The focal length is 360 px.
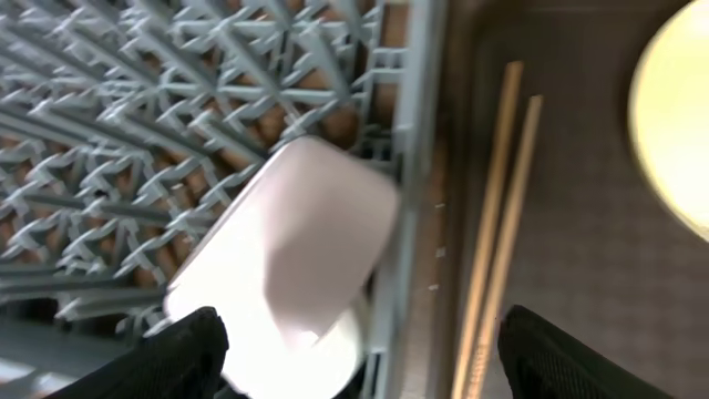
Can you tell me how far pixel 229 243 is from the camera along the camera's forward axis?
12.0 cm

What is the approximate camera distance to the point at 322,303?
0.392ft

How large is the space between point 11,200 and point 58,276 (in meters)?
0.081

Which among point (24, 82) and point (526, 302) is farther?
point (24, 82)

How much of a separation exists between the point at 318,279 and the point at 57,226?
0.276 m

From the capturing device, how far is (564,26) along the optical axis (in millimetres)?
245

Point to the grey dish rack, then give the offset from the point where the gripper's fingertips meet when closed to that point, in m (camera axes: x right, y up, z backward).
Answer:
[134, 133], offset (-0.177, 0.087, -0.188)

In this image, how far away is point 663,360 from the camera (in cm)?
20.7

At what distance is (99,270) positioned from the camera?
0.268 metres

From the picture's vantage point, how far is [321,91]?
256mm

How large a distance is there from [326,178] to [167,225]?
186 mm

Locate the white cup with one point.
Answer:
(294, 261)

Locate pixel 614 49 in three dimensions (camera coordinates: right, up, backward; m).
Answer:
(0.171, 0.101, -0.238)

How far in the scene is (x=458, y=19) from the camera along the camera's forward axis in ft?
0.842

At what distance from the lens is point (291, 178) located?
0.128m

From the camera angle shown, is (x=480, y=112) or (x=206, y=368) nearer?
(x=206, y=368)

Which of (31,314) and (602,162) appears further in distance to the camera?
(31,314)

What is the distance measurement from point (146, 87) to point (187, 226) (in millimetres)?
121

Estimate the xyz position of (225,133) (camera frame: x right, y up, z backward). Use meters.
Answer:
(-0.099, 0.050, -0.267)
